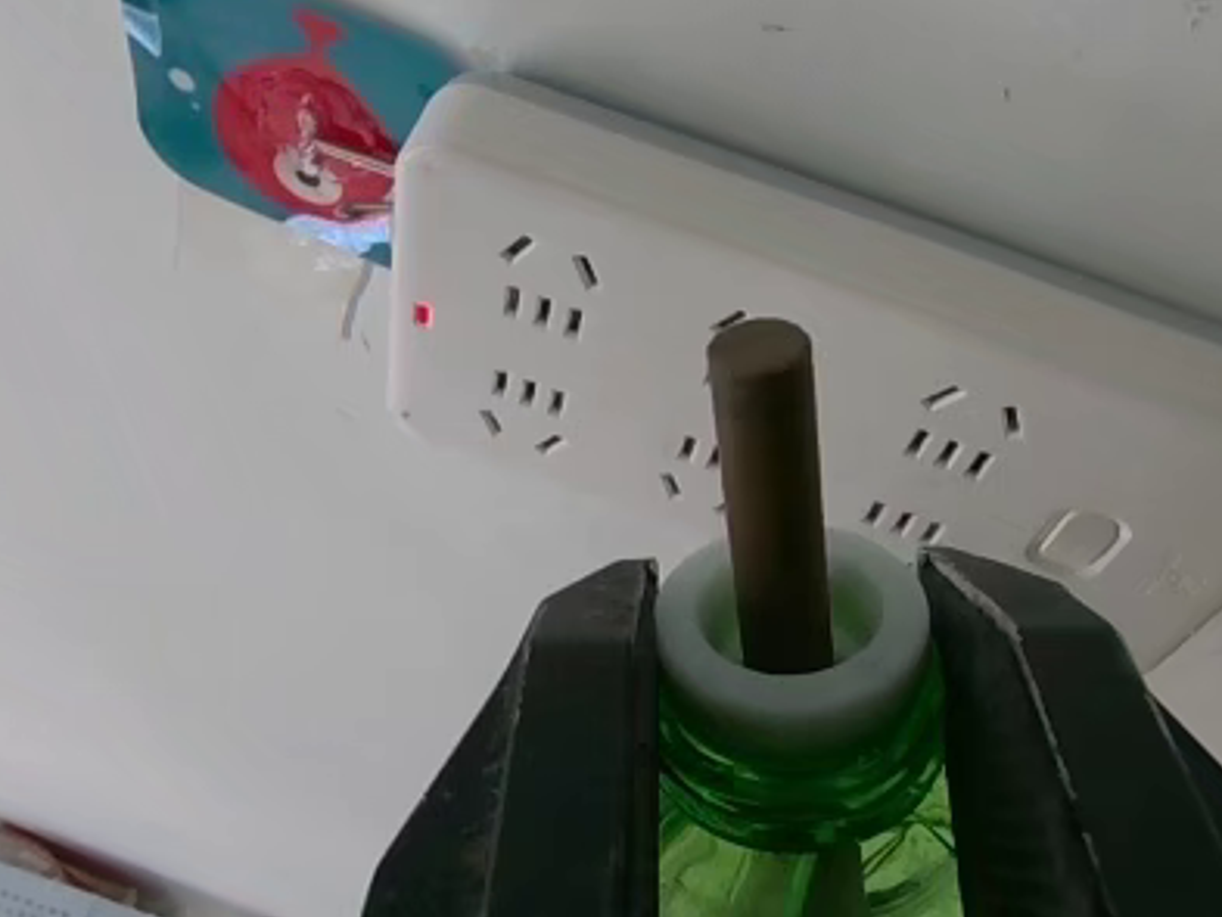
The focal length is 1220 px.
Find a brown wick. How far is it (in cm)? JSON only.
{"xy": [772, 470], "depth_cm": 8.2}
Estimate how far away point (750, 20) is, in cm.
20.8
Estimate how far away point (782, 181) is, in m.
0.21
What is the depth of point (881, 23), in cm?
20.0
